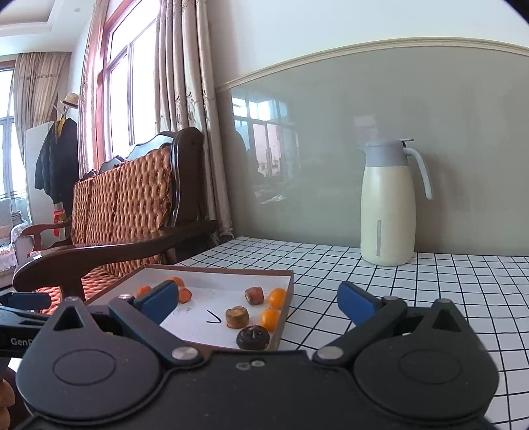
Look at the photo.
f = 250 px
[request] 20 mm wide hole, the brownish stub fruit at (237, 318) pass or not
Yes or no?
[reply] no
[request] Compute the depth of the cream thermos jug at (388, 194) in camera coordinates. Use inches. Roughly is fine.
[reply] 18 in
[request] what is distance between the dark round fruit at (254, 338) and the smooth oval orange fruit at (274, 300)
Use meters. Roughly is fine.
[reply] 0.10 m
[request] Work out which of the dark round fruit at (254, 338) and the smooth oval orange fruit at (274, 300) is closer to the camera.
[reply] the dark round fruit
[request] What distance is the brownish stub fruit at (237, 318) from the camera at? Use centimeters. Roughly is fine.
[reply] 34 cm
